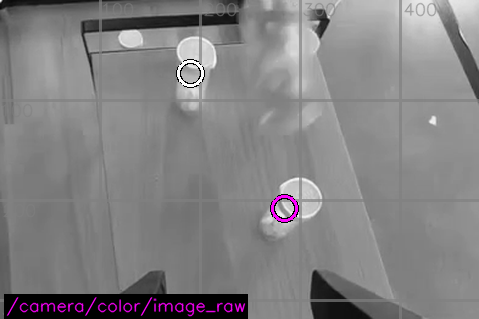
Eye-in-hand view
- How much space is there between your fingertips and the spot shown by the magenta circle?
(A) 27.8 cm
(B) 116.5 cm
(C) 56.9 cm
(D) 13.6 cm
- D
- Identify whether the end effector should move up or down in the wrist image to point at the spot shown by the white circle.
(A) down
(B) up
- B
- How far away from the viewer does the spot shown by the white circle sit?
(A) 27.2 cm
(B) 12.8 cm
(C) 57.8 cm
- A
